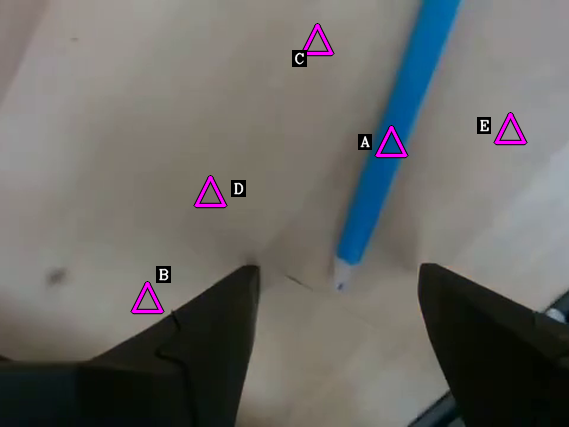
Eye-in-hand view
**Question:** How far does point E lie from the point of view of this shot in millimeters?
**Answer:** The depth is 107 mm.

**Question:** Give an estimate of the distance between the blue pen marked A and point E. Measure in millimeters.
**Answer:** They're about 37 mm apart.

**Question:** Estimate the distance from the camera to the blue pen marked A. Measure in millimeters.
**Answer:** Approximately 103 mm.

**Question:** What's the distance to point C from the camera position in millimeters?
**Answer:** I'd estimate 93 mm.

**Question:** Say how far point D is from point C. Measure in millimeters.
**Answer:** Looks like 48 mm.

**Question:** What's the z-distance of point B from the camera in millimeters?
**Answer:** Approximately 121 mm.

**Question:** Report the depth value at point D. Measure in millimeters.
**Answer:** The camera is 107 mm from point D.

